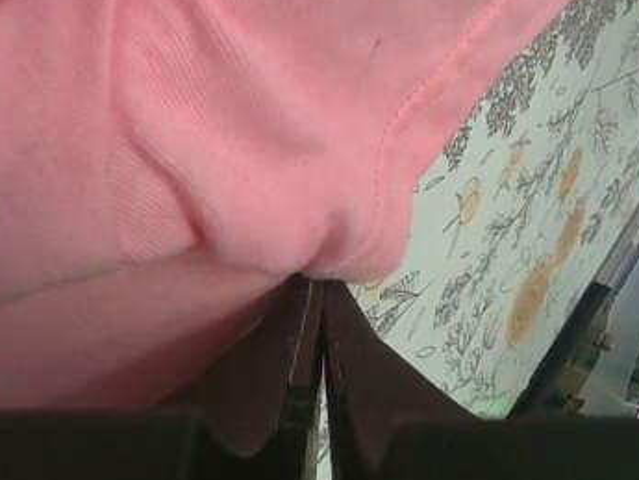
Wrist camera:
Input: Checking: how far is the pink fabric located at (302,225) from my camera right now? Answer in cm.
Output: 10.8 centimeters
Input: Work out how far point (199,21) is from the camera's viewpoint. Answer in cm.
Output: 7.9 centimeters
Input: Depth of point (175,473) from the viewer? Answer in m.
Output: 0.033 meters
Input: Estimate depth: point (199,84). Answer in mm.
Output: 83 millimeters
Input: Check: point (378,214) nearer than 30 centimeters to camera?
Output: yes
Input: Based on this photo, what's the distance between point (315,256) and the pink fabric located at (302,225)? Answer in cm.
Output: 1.4 centimeters
